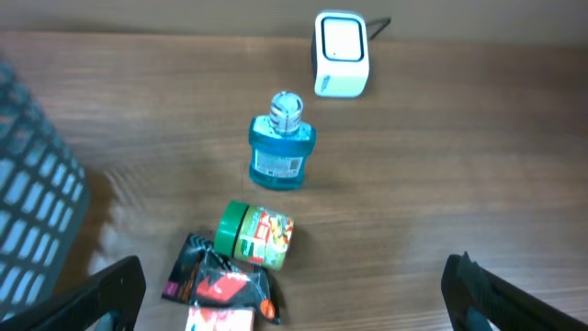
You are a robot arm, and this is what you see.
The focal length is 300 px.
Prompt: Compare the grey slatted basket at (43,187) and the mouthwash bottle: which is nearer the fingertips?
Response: the mouthwash bottle

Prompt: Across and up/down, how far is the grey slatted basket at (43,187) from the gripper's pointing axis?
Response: 24.1 cm left, then 7.1 cm down

